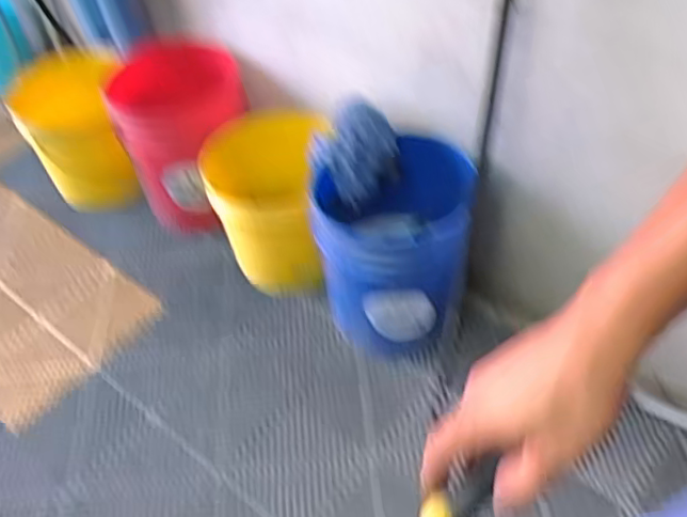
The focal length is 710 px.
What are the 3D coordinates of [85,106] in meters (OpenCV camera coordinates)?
(-0.639, -0.377, 1.749)

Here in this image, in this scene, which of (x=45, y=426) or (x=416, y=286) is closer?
(x=416, y=286)

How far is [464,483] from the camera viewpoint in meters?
0.424

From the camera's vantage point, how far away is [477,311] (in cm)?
148.0

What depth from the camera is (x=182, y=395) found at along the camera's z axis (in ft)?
4.725

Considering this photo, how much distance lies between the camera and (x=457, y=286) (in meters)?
1.207

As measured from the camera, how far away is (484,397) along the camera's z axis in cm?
40.4

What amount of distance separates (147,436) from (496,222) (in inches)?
31.29

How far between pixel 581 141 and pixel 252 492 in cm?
85.8

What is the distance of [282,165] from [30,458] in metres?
0.759

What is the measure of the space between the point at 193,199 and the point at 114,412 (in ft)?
1.691

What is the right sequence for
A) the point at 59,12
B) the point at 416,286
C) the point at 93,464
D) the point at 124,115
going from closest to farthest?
1. the point at 416,286
2. the point at 93,464
3. the point at 124,115
4. the point at 59,12

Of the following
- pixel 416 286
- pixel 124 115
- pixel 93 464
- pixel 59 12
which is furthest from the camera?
pixel 59 12

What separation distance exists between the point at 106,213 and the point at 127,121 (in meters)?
0.344

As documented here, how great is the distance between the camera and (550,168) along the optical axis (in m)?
1.253

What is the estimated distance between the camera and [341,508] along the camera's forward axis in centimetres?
125.8

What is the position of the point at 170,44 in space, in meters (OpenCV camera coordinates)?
(-0.388, -0.479, 1.580)

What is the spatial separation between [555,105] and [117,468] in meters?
1.034

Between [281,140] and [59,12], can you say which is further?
[59,12]

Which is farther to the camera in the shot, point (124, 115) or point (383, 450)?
point (124, 115)

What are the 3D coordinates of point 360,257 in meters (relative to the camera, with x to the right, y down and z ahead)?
(0.028, -0.001, 1.213)

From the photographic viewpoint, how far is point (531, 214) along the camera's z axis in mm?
1332

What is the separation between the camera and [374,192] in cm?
134.3
